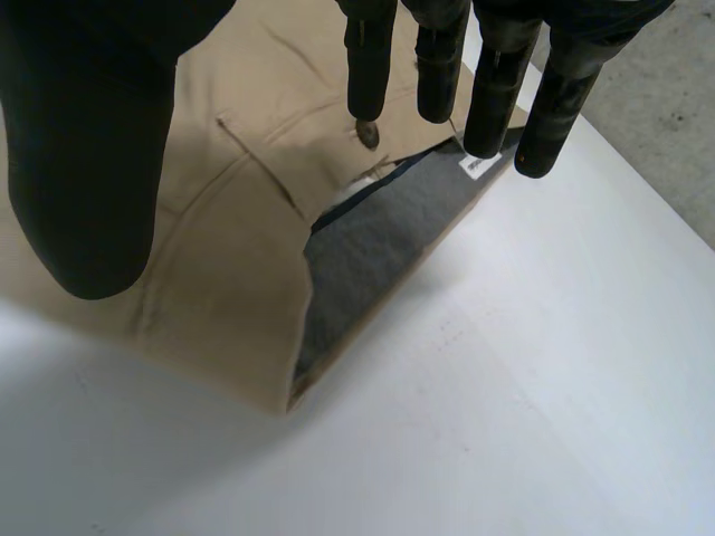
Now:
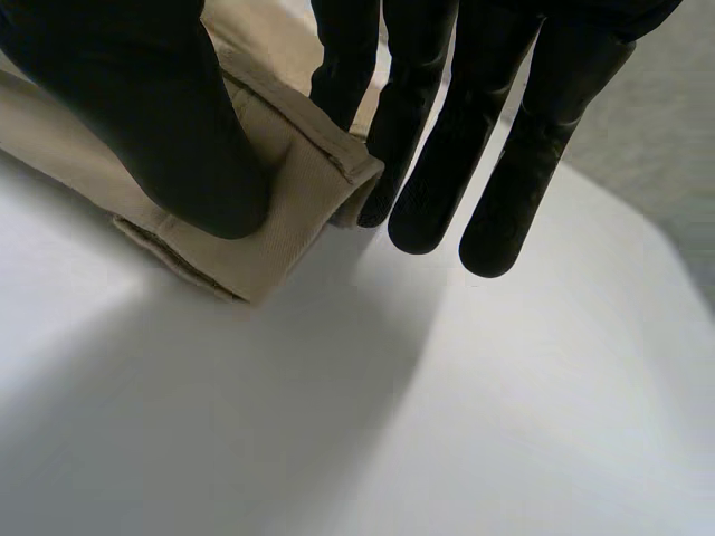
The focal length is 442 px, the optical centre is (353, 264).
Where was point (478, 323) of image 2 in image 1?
[678, 514]
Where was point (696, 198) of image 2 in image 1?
out of view
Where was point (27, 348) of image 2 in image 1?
[364, 440]
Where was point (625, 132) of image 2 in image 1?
out of view
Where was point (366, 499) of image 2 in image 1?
out of view
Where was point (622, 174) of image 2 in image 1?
out of view
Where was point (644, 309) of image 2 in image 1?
out of view
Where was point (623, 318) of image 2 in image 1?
out of view
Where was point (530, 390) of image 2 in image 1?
out of view
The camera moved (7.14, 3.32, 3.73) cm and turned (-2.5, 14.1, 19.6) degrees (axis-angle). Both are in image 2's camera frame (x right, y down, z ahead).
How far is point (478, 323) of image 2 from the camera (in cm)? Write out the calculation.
In image 1: (678, 514)
Lens distortion: small
Without the rotation = (678, 514) rotated by (2.5, -14.1, -19.6) degrees = (580, 370)
Parallax in x = 580 − 478 = 102 px
Pixels from centre = 580 − 353 = 227 px
Depth = (focal length × move right − pixels from centre × move ahead) ÷ parallax = (442 × 7.14 − 227 × 3.73) ÷ 102 = (3155.88 − 846.71) ÷ 102 = 2309.17 ÷ 102 = 22.6 cm
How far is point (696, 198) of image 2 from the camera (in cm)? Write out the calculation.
In image 1: out of view, so can't triangulate
Depth ≈ 60.3 cm
